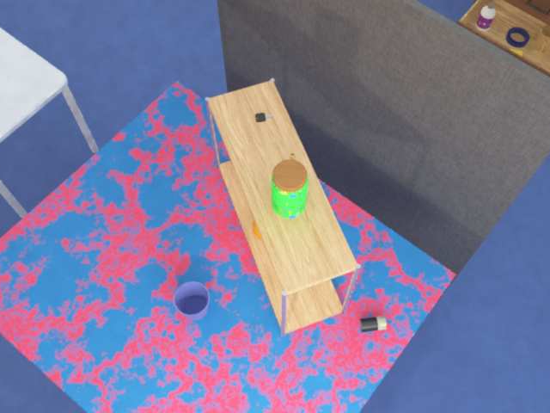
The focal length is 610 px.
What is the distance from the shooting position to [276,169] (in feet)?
3.921

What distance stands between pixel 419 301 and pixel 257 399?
469 mm

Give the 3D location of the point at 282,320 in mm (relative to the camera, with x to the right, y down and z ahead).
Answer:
(17, 255, 1374)

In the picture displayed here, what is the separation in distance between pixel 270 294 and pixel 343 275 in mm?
195

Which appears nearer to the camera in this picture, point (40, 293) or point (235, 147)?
point (235, 147)

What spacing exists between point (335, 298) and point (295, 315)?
4.29 inches

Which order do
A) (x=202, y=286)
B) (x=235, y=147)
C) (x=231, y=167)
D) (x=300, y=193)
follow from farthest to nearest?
(x=231, y=167)
(x=202, y=286)
(x=235, y=147)
(x=300, y=193)

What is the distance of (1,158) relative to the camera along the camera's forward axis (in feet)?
8.449

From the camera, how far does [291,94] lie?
1.886 meters

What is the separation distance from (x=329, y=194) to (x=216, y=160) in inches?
12.55

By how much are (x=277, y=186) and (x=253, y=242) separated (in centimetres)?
42.7

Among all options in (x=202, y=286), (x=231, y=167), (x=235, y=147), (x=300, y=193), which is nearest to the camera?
(x=300, y=193)

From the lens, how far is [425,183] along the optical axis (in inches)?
68.84

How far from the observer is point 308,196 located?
1315 millimetres

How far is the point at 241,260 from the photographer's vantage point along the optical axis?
5.210ft

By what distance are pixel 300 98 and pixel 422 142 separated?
0.435 metres

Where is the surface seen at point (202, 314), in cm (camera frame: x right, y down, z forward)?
(-17.3, 25.7, 147.6)

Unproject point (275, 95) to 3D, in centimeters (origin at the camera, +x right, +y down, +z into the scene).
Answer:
(0.1, -25.8, 143.4)

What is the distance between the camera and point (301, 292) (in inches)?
60.23

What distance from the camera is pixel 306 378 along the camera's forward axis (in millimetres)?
1453

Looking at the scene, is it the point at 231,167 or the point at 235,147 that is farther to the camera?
the point at 231,167

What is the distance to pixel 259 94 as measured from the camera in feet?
4.712
